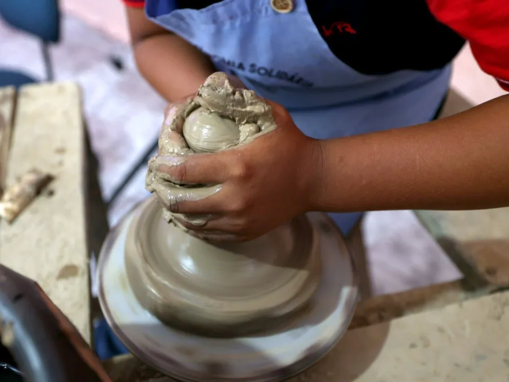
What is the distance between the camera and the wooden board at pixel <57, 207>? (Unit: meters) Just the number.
0.669
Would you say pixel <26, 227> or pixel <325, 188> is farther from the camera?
pixel <26, 227>
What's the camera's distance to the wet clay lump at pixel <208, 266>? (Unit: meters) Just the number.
0.531
